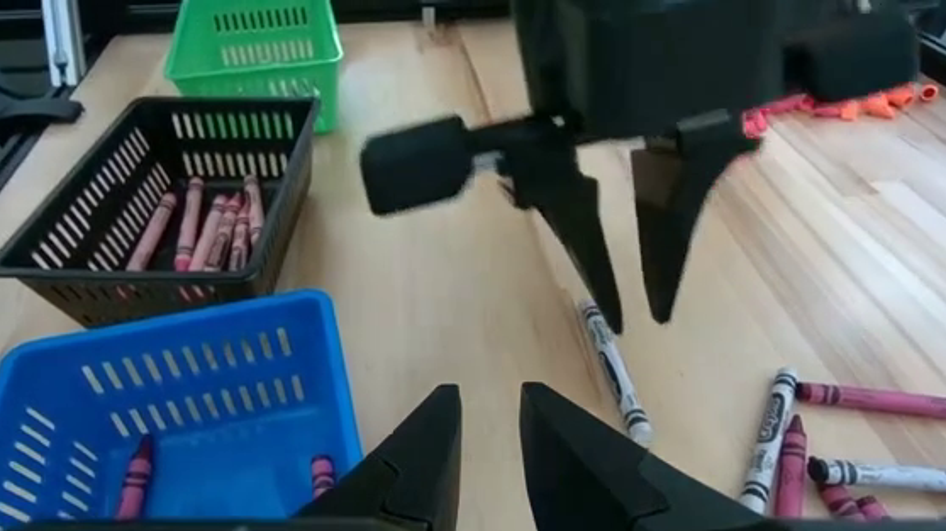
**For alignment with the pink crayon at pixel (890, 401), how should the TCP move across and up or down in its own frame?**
18.1 centimetres to the right, then 6.4 centimetres down.

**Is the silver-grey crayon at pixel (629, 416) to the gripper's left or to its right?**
Right.

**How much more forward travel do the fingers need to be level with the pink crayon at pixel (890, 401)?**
11.1 centimetres.

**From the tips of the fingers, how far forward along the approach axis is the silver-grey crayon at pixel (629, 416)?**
10.5 centimetres.

